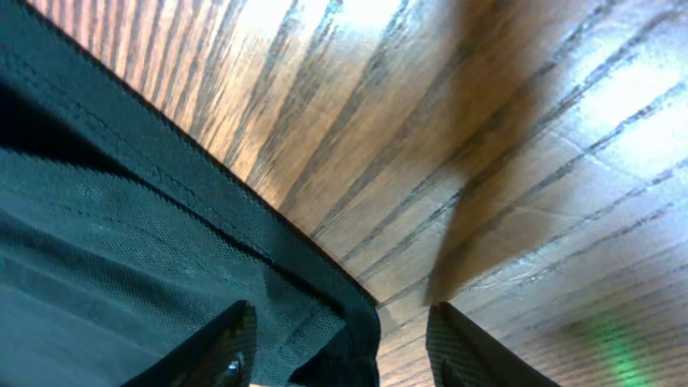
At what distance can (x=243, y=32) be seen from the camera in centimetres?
6.5

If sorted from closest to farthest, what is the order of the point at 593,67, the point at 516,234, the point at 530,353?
the point at 593,67, the point at 516,234, the point at 530,353

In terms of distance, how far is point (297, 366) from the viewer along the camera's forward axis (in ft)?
0.404

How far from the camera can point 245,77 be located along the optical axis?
0.070 m

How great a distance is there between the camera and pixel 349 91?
0.067 meters

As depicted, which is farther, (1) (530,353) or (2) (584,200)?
(1) (530,353)

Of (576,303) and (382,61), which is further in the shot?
(576,303)

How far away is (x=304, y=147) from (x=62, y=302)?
138 mm

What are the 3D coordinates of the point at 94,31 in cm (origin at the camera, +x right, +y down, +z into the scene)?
(-5.1, -3.3, 7.2)

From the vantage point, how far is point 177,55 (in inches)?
2.78

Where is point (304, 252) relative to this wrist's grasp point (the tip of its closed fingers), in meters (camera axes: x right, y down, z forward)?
(-0.010, -0.018, 0.001)

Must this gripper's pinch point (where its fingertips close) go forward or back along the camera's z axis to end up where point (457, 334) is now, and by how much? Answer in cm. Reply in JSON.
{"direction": "back", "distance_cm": 2.0}

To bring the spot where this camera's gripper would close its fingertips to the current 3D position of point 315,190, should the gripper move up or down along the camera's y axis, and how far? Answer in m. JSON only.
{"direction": "up", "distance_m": 0.035}

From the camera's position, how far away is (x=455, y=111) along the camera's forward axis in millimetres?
64

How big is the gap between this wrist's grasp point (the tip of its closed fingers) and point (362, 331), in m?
0.018

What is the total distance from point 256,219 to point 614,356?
0.105 m

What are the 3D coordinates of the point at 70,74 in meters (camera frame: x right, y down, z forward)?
(-0.061, -0.026, 0.078)

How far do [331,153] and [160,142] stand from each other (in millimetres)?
42

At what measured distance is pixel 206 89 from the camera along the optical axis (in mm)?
74

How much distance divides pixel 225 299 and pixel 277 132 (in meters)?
0.066

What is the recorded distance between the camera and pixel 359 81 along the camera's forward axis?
6.5 centimetres

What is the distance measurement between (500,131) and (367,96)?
0.026m

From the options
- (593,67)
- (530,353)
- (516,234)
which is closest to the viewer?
(593,67)

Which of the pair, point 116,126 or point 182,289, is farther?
point 182,289

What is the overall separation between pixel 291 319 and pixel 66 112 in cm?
8.3

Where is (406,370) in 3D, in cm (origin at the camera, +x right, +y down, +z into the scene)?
(2.4, 6.5, 12.6)

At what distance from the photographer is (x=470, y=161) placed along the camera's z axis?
70 mm
